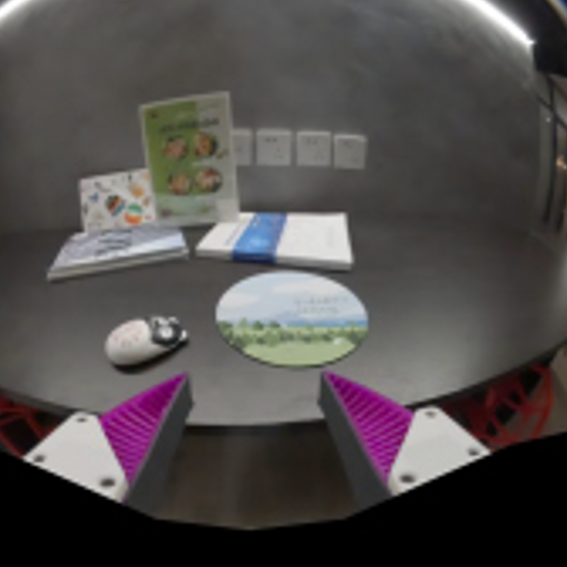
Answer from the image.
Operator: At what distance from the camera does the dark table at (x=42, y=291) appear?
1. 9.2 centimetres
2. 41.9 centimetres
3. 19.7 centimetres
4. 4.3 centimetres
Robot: 2
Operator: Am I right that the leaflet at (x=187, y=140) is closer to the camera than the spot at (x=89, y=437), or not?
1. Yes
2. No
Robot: 2
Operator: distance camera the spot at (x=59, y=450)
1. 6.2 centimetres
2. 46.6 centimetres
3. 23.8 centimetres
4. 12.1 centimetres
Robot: 1
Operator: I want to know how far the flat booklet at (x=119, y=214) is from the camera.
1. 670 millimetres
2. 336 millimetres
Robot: 1
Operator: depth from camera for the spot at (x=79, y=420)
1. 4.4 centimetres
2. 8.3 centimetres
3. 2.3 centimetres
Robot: 2
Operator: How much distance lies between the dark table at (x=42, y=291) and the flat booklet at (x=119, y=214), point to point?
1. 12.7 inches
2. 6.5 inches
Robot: 1
